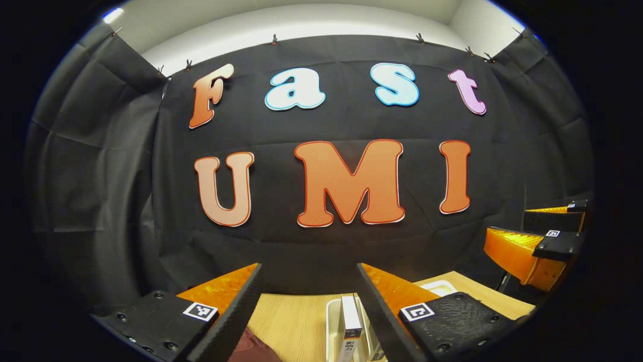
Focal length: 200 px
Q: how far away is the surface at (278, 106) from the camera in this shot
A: That's 0.649 m.
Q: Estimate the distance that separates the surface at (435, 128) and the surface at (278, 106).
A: Close to 0.595 m.
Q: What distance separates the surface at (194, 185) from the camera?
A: About 0.691 m.
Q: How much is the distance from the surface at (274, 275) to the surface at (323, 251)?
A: About 0.243 m, straight-line.
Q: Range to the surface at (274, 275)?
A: Looks like 0.680 m.
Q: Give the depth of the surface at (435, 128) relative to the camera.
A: Depth: 0.601 m.
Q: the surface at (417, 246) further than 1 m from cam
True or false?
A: false
